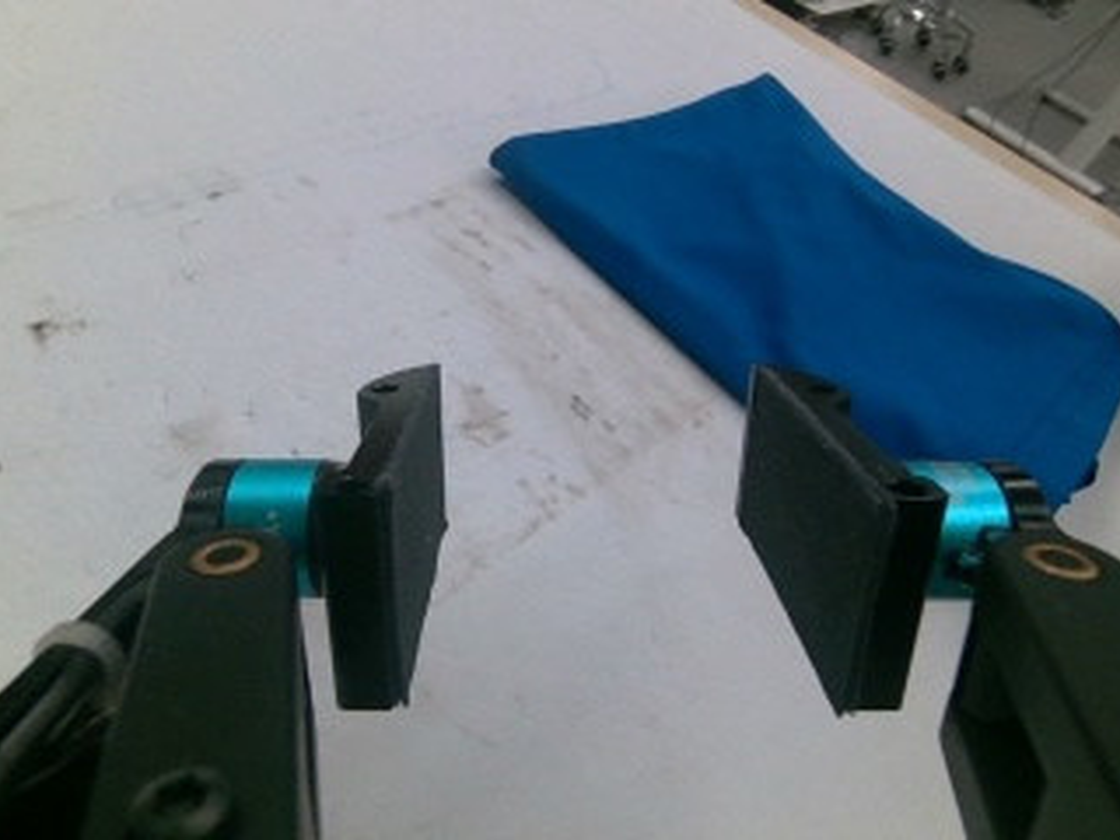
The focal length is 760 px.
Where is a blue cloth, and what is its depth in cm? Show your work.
Pixel: (789, 271)
Opposite edges: (593, 126), (1091, 470)
Size in the image = sqrt((1091 - 593)**2 + (470 - 126)**2) = 605 px
Real size ~ 22.9 cm
Distance = focal length * real size / size in the image = 760 * 22.9 / 605 = 28.8 cm
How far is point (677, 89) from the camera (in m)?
0.42
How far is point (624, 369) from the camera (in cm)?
24.2
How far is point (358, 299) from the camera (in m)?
0.23
